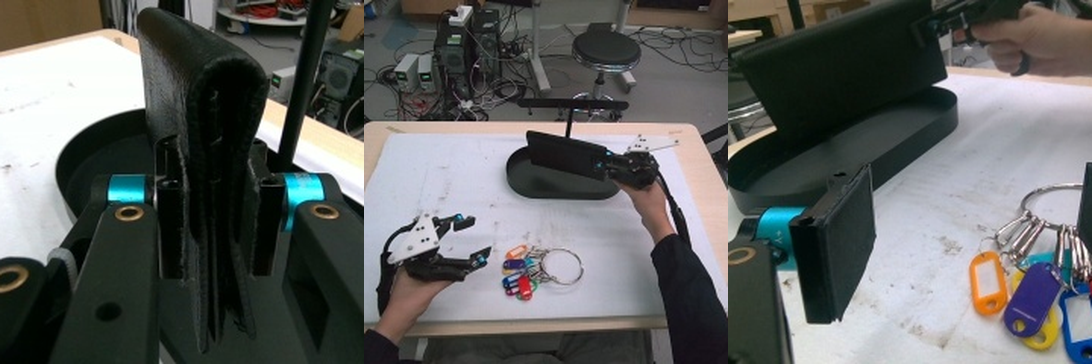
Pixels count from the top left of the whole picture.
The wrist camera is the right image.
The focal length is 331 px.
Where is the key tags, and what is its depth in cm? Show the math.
Location: (1036, 296)
Edge pixels: (1014, 334), (1051, 264)
Span in pixels = √((1051 - 1014)² + (334 - 264)²) = 79 px
Real span ≈ 4.7 cm
Depth = focal length × real span / span in pixels = 331 × 4.7 / 79 = 19.7 cm
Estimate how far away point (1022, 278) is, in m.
0.20
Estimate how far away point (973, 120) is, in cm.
44.0
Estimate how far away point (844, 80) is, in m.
0.33
